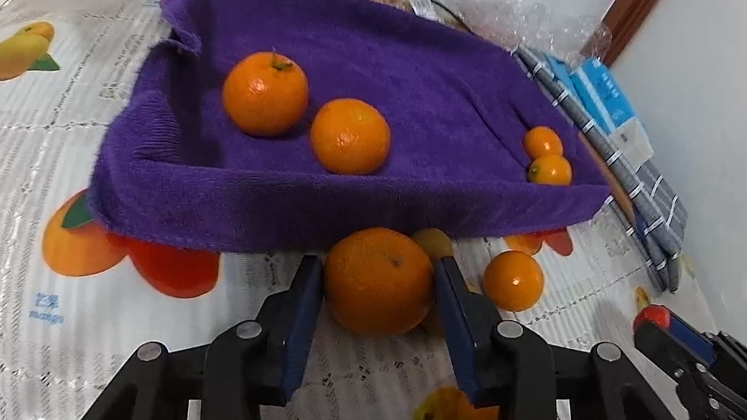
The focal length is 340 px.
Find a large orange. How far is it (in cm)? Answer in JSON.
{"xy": [377, 292], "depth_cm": 11.1}
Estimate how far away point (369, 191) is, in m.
0.13
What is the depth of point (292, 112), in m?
0.16
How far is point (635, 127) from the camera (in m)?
0.33
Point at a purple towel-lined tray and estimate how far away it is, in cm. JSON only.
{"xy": [327, 199], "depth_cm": 12.5}
